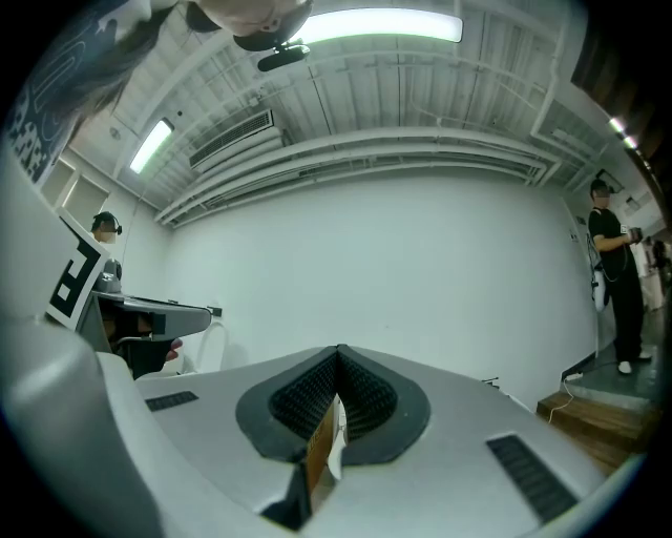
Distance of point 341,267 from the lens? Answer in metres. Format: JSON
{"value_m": 1.324}
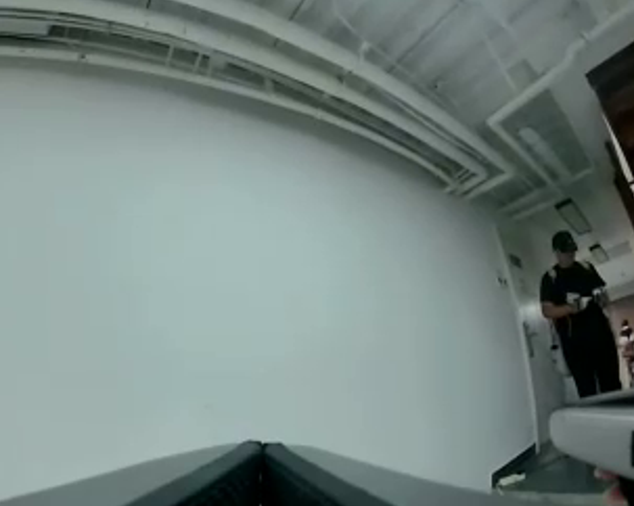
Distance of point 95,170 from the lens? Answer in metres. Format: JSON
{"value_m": 1.035}
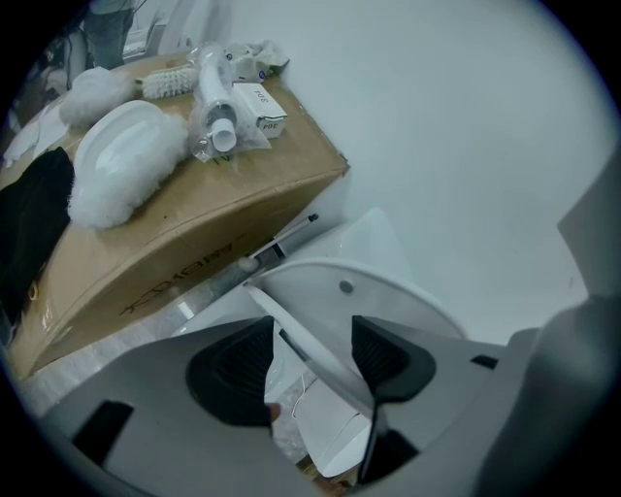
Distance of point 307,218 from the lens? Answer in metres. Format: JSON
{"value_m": 0.471}
